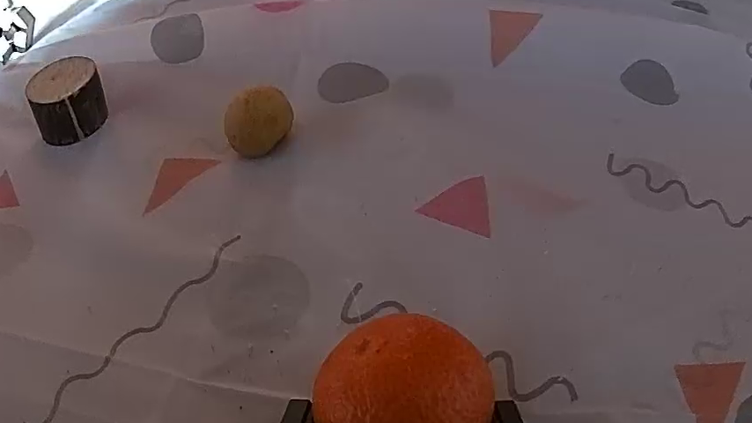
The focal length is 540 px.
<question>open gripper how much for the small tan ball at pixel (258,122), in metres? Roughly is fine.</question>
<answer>0.03</answer>
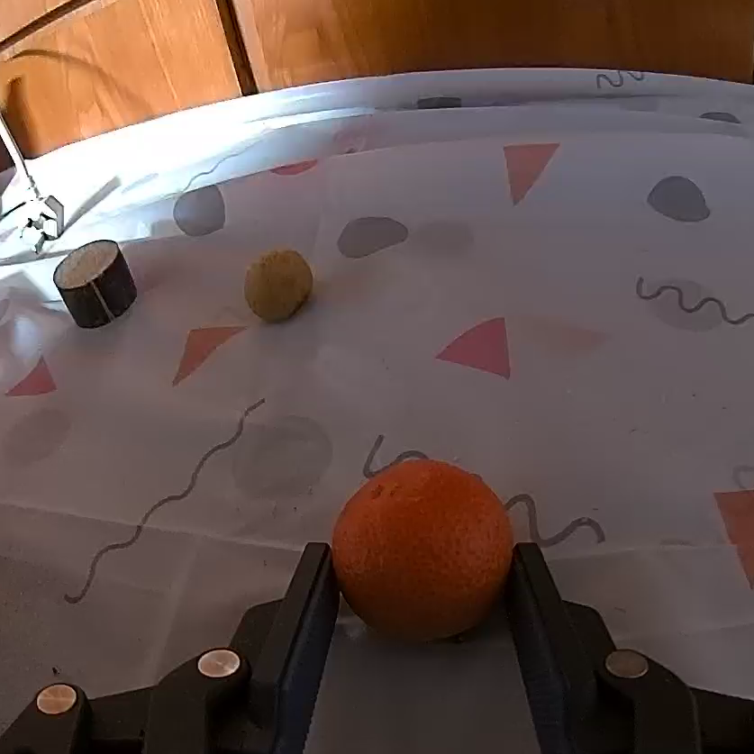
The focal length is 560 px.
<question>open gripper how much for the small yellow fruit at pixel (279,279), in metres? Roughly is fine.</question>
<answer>0.03</answer>
